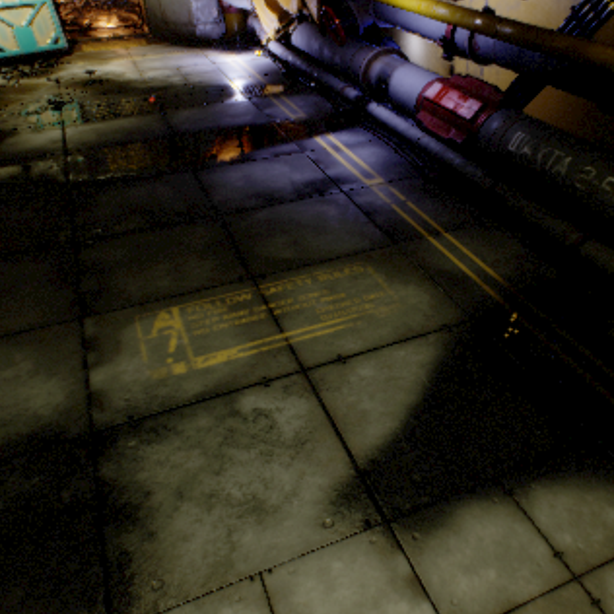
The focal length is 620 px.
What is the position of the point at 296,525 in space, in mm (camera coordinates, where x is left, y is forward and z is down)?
(37, 3643, 1252)

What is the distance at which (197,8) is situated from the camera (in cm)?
1525

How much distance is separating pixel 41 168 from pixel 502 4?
6.65 metres

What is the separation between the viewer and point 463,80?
824 cm

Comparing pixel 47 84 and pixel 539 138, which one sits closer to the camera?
pixel 539 138

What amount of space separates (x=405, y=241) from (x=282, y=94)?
6.01 m

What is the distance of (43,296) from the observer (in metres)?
6.02

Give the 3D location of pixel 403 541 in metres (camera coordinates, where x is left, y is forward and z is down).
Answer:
(-0.56, 3.47, 1.31)

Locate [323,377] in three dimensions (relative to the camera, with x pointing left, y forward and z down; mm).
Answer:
(-152, 4693, 525)

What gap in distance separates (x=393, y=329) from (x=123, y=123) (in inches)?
276

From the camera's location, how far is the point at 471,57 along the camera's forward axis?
802cm

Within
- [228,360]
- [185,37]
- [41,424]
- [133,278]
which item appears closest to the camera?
[41,424]

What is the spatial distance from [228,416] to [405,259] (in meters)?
2.52

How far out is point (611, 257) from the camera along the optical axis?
5.19 m

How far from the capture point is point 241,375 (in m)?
4.80

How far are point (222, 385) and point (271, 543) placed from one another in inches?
56.7

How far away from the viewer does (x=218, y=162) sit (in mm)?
8590

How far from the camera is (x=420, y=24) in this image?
910cm

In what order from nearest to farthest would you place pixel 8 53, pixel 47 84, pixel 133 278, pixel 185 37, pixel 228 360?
pixel 228 360 < pixel 133 278 < pixel 47 84 < pixel 8 53 < pixel 185 37

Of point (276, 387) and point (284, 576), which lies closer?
point (284, 576)

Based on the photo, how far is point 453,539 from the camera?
3.44m

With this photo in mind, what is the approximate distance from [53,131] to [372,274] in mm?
6644

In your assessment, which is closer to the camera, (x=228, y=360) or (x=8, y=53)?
(x=228, y=360)
